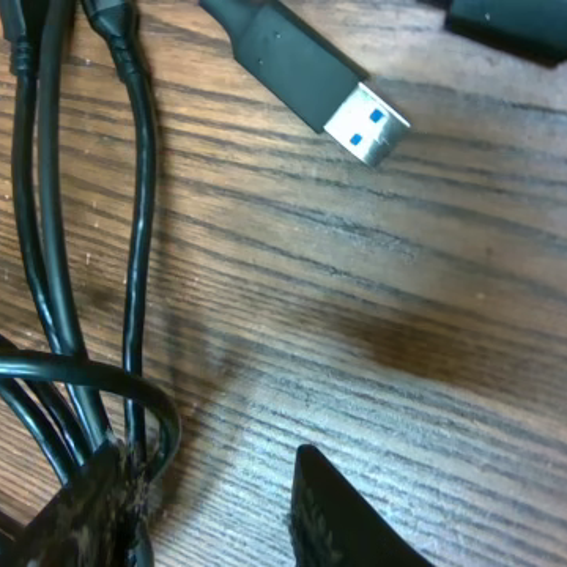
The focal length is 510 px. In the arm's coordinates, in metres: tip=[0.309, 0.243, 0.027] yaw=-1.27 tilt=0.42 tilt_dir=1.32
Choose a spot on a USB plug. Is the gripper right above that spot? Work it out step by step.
USB plug: pixel (282, 52)
Where the gripper would land: (272, 393)
Offset right in the image ≈ 0.001 m
Offset up in the image ≈ 0.079 m
Image right, in the arm's axes = (cos(yaw), sin(yaw)) = (cos(-1.27), sin(-1.27)) = (0.296, -0.955)
Image up, in the arm's axes = (-sin(yaw), cos(yaw)) = (0.955, 0.296)
Move = offset right · image right + offset up · image up = 0.001 · (0.296, -0.955) + 0.079 · (0.955, 0.296) = (0.076, 0.022) m
Target = tip + move = (0.309, 0.243) + (0.076, 0.022) = (0.385, 0.265) m
Length of the move = √(0.076² + 0.022²) = 0.079 m
Lined up (within 0.02 m)? 0.079 ≥ 0.02, so no
